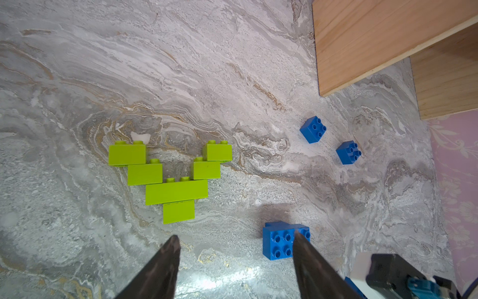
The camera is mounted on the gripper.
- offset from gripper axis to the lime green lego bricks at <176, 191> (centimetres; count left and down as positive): [6.6, 3.4]
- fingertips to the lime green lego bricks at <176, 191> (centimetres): 10.7
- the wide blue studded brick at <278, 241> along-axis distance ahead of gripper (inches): 2.9
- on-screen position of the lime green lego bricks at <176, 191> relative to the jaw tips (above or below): above
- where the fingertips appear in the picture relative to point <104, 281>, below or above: above
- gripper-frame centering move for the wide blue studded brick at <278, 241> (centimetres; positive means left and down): [-5.1, 10.3]
